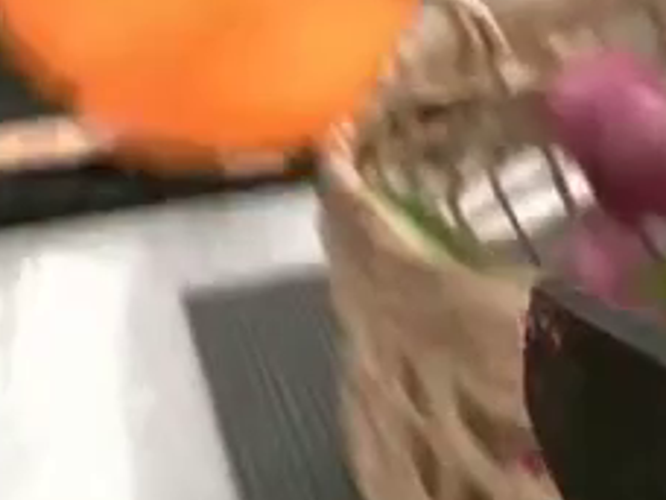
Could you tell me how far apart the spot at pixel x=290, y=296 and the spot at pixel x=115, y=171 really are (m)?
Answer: distance from the spot at pixel x=290, y=296 to the spot at pixel x=115, y=171 is roughly 0.193m
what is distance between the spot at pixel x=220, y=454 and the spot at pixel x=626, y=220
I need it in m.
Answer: In the real scene, the spot at pixel x=220, y=454 and the spot at pixel x=626, y=220 are separated by 0.207m, point to point.
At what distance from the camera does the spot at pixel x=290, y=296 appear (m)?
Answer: The spot at pixel x=290, y=296 has a depth from the camera of 0.558m.
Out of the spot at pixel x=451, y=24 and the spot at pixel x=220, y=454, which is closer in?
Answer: From the camera's viewpoint, the closer of the spot at pixel x=451, y=24 and the spot at pixel x=220, y=454 is the spot at pixel x=451, y=24.
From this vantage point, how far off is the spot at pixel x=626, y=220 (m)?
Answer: The distance between the lens and the spot at pixel x=626, y=220 is 0.363m.
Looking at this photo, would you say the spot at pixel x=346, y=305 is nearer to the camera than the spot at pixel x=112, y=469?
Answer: Yes.
